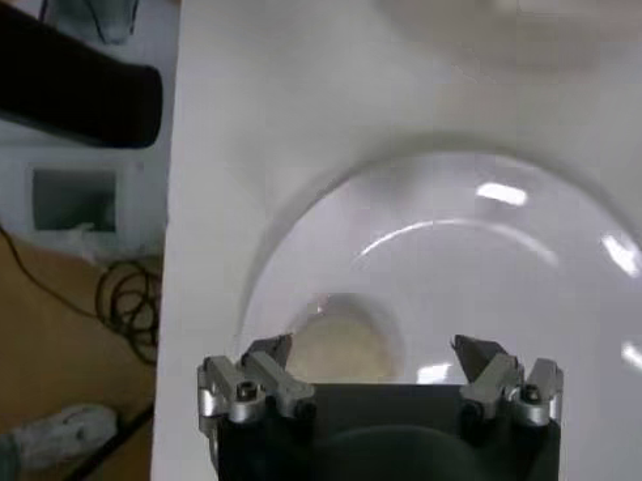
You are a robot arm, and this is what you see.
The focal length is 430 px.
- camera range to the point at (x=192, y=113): 14.0 inches
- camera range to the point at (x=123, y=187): 33.5 inches
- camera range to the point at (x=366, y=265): 12.9 inches
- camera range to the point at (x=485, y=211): 12.6 inches
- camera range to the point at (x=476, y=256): 12.7 inches
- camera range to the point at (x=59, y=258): 41.4 inches
